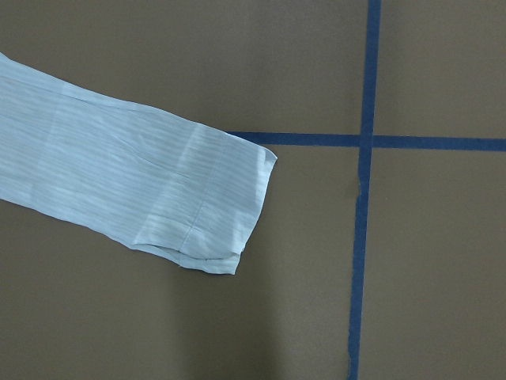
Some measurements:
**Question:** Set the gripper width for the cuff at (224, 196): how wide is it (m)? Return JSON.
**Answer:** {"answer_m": 0.050}

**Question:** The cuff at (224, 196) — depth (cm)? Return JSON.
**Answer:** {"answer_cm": 31.8}

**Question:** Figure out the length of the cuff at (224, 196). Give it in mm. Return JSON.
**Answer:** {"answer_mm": 119}

